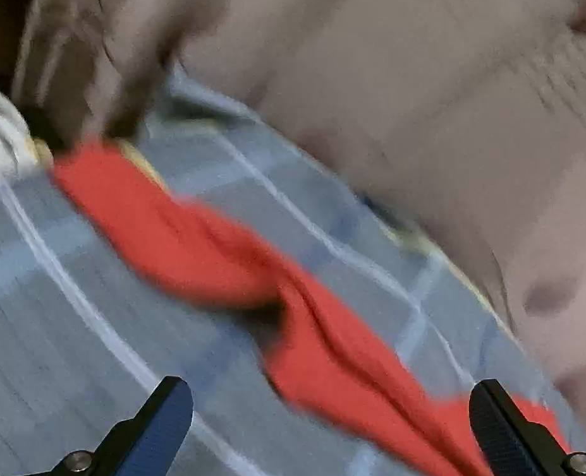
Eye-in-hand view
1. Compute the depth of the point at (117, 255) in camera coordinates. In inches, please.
approx. 7.8 in
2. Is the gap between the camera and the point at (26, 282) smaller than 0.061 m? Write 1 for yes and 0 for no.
0
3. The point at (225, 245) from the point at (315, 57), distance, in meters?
approx. 0.269 m
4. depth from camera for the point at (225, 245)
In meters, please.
approx. 0.232 m
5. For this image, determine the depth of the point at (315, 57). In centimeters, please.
approx. 39.6 cm
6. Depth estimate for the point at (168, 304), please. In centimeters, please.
approx. 19.6 cm
